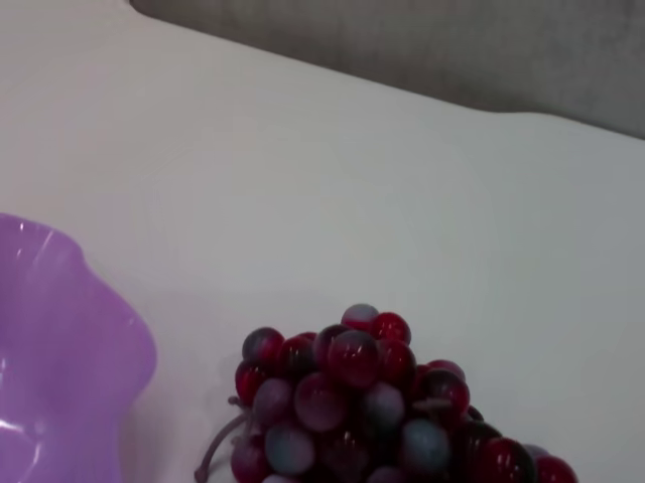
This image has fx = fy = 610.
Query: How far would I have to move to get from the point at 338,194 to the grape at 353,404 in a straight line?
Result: 21.2 centimetres
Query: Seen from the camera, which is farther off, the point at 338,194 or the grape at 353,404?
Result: the point at 338,194
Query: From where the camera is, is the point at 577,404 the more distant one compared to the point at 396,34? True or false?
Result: false
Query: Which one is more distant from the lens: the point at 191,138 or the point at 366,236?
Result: the point at 191,138
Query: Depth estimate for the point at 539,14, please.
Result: 44.9 centimetres
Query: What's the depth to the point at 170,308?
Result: 31.4 centimetres
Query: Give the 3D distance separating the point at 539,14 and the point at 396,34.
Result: 11.3 centimetres
